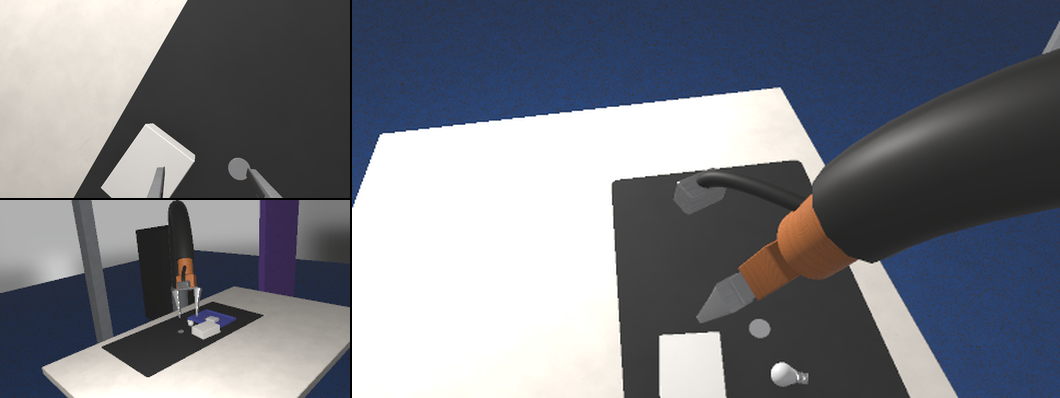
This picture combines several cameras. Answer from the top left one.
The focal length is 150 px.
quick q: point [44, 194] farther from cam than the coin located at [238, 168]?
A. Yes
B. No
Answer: A
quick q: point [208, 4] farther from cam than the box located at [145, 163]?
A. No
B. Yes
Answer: B
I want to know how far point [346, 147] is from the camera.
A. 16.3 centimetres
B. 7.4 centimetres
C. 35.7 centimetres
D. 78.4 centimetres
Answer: A
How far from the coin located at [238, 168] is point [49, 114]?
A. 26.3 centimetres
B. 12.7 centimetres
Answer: A
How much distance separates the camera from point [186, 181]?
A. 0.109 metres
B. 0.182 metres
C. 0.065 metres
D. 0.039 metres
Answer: B
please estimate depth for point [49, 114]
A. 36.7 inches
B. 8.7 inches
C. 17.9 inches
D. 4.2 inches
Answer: B
